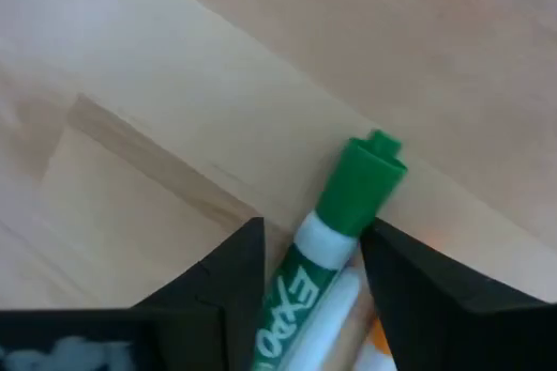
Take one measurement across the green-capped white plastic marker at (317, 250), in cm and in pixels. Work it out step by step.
Physical size ≈ 1.6 cm
Edge pixels: (295, 236), (343, 267)
Apparent size = √((343 - 295)² + (267 - 236)²) = 57 px
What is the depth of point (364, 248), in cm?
10.3
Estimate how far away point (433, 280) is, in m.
0.067
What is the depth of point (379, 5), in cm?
8.7
